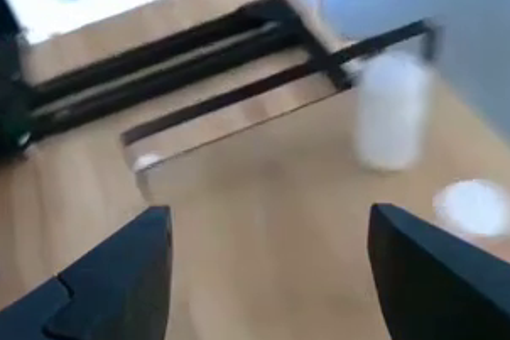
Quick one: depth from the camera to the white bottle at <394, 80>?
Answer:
About 27.2 cm from the camera.
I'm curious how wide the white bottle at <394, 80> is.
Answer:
Something like 3.6 cm.
